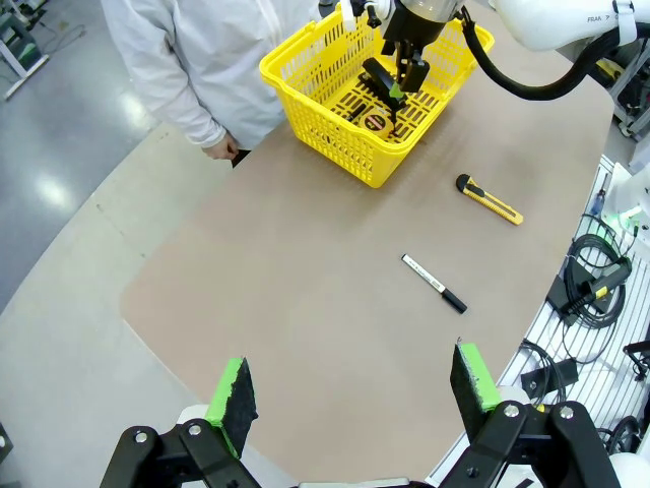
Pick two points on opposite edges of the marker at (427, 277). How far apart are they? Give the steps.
Actual size: about 13.5 cm
Endpoints: (404, 255), (464, 311)
Size in the image = sqrt((464 - 404)^2 + (311 - 255)^2) = 82 px
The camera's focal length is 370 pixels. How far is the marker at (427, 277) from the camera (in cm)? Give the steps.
Distance = focal length * actual size / size in the image = 370 * 13.5 / 82 = 60.9 cm
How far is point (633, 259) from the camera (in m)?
0.740
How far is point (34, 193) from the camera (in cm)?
164.2
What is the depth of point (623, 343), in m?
0.682
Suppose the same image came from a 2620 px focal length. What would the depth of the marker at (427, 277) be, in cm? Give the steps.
Distance = focal length * actual size / size in the image = 2620 * 13.5 / 82 = 431.3 cm
